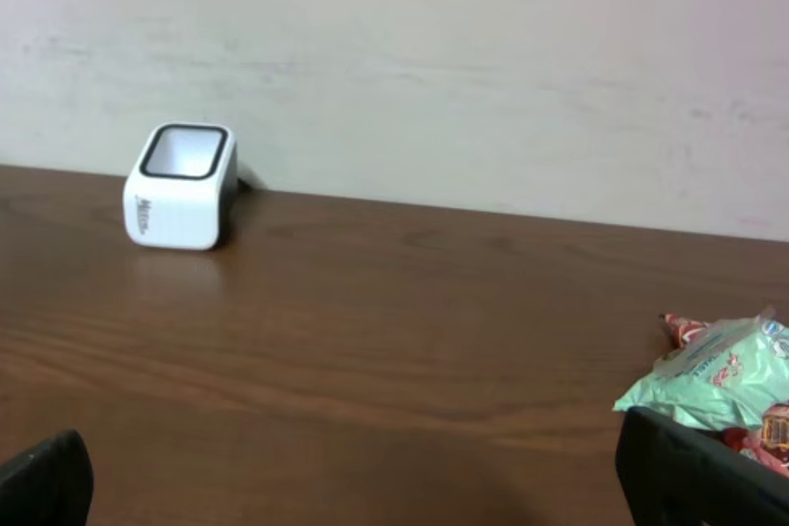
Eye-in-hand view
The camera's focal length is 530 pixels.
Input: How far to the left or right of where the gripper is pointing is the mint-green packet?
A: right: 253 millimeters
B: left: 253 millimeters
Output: A: right: 253 millimeters
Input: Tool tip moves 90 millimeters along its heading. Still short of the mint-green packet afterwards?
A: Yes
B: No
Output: A: Yes
